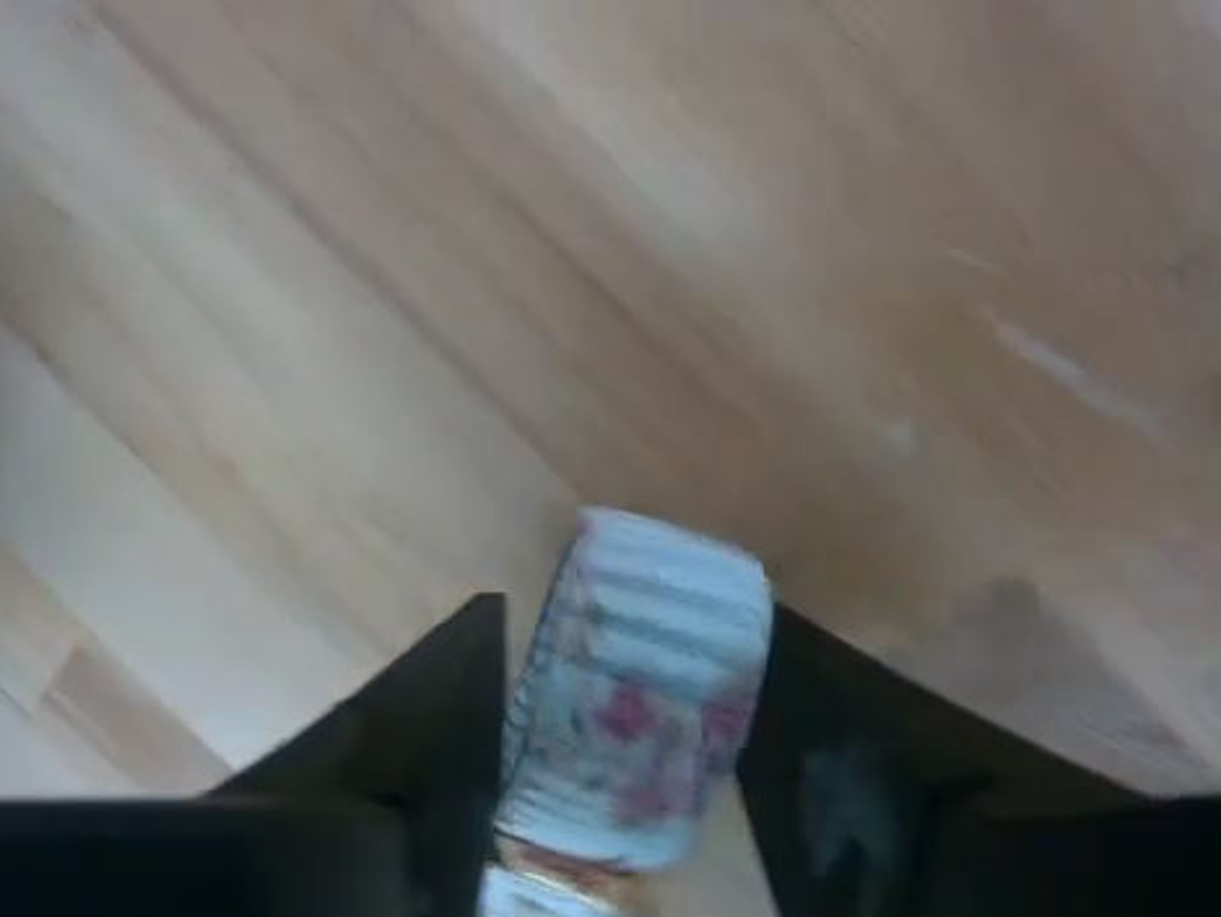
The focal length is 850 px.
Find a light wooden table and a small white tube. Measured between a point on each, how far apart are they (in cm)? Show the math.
Light wooden table: pixel (487, 289), depth: about 10.2 cm
Small white tube: pixel (645, 687), depth: about 8.8 cm
Gap in the image plane: about 4.8 cm
Depth gap = 10.2 - 8.8 = 1.4 cm
Total distance = sqrt(gap in the image plane^2 + depth gap^2) = sqrt(4.8^2 + 1.4^2) = 5.0 cm
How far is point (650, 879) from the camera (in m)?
0.13
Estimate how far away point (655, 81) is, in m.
0.09
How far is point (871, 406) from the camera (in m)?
0.09
